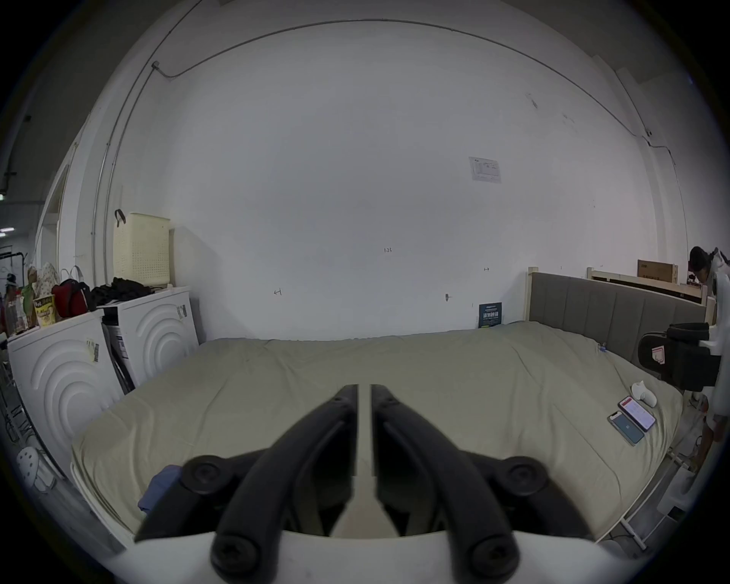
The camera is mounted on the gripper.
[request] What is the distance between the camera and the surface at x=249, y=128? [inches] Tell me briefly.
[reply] The surface at x=249, y=128 appears at a camera distance of 40.5 inches.
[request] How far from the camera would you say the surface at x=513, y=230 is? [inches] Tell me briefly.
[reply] From the viewpoint of this photo, the surface at x=513, y=230 is 45.4 inches away.
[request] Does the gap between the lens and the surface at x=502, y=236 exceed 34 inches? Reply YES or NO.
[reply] YES
